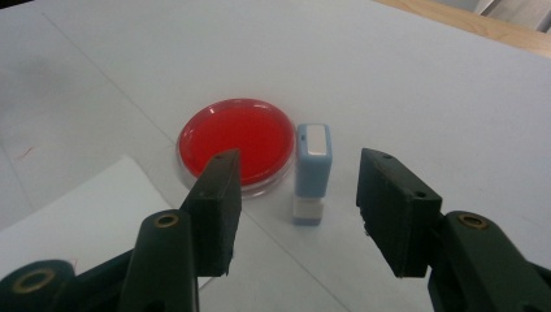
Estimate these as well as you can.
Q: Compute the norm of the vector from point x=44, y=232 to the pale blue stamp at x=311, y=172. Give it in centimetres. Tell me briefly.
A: Looks like 15.9 centimetres.
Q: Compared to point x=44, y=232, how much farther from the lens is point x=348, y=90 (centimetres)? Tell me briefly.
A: 7.4 centimetres farther.
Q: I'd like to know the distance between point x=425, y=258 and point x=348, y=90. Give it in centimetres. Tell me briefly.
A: Around 18.4 centimetres, point to point.
